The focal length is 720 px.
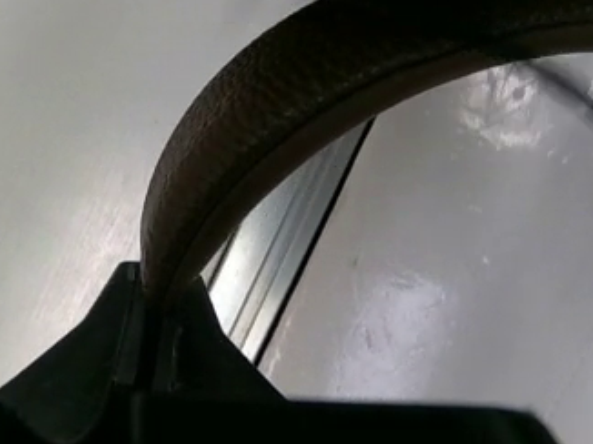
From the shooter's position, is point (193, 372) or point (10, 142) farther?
point (10, 142)

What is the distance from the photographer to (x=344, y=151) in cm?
38.7

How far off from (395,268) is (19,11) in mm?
243

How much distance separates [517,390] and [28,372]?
35.0 centimetres

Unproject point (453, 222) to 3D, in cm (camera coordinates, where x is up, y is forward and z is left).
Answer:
(0.0, 38.8, -8.0)

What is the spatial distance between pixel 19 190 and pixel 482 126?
9.75 inches

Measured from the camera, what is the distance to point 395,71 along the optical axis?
98 mm

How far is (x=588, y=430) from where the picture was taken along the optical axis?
0.40 metres

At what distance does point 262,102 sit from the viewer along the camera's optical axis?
10.2 cm

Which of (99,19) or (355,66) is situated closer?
(355,66)

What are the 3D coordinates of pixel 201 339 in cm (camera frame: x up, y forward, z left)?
(-1.7, 10.2, 1.4)

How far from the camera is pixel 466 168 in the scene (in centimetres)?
38.7

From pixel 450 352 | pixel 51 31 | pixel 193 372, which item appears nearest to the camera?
pixel 193 372

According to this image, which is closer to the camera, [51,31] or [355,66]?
[355,66]

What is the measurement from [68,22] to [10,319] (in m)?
0.16

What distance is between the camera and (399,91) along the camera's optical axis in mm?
100

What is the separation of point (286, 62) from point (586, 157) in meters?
0.32

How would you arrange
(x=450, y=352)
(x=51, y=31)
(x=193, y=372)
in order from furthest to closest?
(x=450, y=352), (x=51, y=31), (x=193, y=372)

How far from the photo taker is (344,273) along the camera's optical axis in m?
0.39

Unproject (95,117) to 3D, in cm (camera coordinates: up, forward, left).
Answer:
(5.6, 37.2, 10.8)

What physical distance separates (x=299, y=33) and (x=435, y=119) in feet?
0.94

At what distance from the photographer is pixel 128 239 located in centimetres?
37.8

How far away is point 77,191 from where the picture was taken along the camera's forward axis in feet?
1.23
